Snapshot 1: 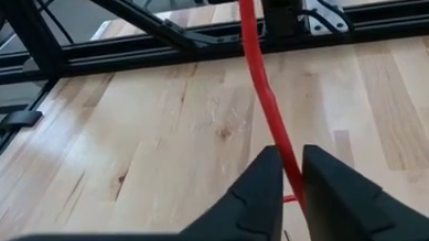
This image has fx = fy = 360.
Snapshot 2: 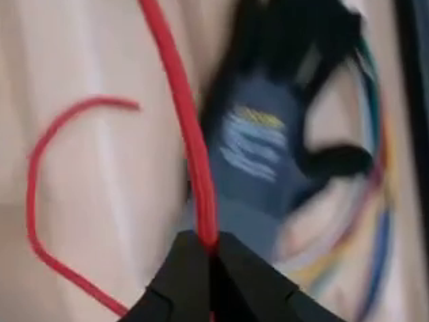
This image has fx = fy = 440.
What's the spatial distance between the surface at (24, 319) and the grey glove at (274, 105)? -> approx 211 millimetres
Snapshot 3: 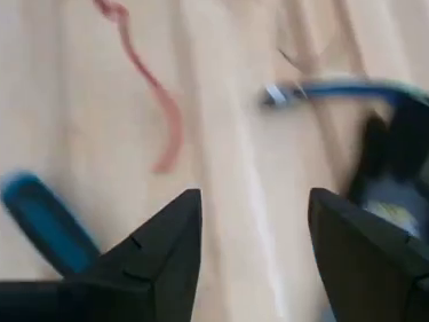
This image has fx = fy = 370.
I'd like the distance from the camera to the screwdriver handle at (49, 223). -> Estimated at 257 millimetres.
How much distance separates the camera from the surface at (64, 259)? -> I'd estimate 256 millimetres.
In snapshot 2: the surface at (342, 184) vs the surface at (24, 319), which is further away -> The surface at (342, 184) is the more distant one.
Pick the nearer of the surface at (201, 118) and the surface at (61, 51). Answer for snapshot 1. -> It's the surface at (201, 118).
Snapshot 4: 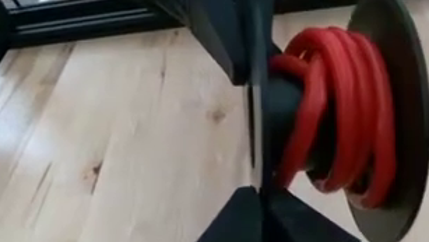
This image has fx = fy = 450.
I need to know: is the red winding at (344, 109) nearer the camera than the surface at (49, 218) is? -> yes
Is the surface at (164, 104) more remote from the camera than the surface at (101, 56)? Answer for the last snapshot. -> no
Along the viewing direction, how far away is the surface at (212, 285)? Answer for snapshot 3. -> Looks like 295 millimetres.
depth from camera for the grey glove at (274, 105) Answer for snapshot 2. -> Roughly 310 millimetres from the viewpoint.
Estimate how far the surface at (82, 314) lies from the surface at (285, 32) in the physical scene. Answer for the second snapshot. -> I'd say 229 millimetres.
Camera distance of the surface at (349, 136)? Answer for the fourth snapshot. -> The depth is 114 millimetres.
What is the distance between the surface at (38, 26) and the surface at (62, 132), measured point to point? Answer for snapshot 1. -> Close to 171 millimetres.
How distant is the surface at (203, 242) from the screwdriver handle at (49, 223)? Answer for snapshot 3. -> ~115 millimetres
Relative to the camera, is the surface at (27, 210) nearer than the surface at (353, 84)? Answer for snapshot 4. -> no
